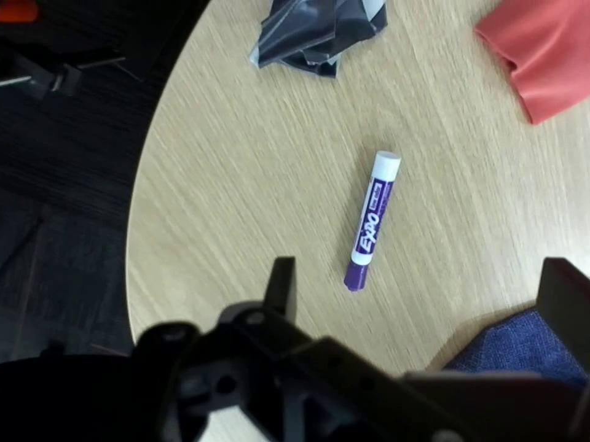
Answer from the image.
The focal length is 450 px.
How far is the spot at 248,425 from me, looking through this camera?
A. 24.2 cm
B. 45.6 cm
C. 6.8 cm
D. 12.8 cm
B
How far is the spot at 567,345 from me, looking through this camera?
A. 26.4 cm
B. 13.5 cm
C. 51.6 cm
B
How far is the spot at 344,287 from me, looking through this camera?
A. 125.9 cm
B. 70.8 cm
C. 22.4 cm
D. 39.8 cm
D
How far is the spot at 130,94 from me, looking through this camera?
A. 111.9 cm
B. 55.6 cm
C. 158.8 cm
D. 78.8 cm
A
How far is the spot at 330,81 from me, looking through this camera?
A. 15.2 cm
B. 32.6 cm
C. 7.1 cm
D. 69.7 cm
B
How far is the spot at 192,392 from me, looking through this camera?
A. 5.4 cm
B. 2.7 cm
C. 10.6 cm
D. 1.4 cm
C
